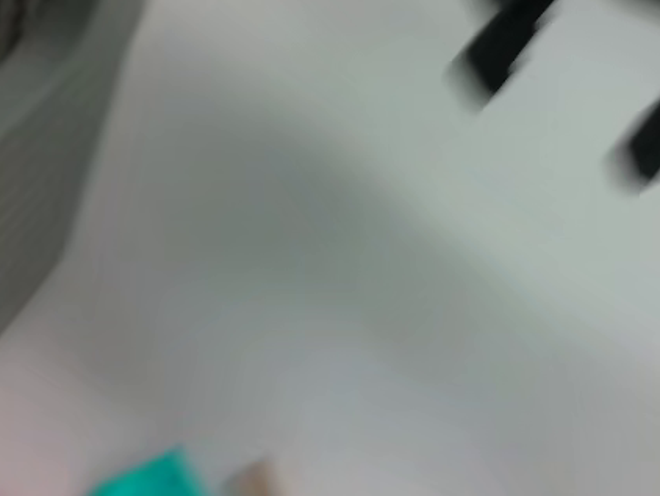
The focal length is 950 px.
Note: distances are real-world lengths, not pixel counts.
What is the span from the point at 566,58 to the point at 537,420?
0.26 metres

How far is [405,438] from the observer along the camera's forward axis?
368mm

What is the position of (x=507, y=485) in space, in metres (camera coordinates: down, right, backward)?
(0.093, 0.069, -0.373)

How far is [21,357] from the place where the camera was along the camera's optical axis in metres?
0.33

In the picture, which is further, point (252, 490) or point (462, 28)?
point (462, 28)

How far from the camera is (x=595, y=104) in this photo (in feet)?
1.80

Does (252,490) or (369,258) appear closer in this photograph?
(252,490)

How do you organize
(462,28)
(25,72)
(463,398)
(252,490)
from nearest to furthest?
(25,72), (252,490), (463,398), (462,28)

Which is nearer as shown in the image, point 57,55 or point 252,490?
point 57,55

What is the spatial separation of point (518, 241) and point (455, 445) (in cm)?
12.1

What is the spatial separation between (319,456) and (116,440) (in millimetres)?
74

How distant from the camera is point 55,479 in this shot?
311mm

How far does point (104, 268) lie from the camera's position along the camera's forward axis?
0.36m

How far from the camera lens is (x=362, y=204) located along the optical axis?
0.43m

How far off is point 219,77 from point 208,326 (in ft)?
0.45

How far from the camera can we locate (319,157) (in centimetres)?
44.0

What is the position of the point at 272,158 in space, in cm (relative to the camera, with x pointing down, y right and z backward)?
(-4.0, -2.6, -42.8)

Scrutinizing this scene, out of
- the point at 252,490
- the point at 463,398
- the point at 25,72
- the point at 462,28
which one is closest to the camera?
the point at 25,72

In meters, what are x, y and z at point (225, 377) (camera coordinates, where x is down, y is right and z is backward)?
(0.048, -0.039, -0.355)

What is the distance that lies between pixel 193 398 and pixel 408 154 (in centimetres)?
17.8

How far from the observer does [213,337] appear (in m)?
0.36

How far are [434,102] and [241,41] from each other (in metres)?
0.10

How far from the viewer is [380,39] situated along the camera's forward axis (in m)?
0.51
